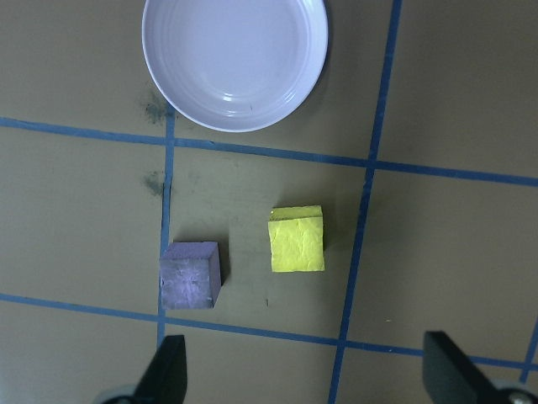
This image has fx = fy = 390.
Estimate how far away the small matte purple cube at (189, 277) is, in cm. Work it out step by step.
Real size ≈ 7.3 cm
Endpoints: (188, 242), (191, 307)
Apparent size = √((191 − 188)² + (307 − 242)²) = 65 px
Depth = focal length × real size / apparent size = 390 × 7.3 / 65 = 43.8 cm
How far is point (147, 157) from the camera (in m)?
0.45
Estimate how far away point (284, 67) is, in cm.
41.1
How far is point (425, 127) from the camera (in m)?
0.42
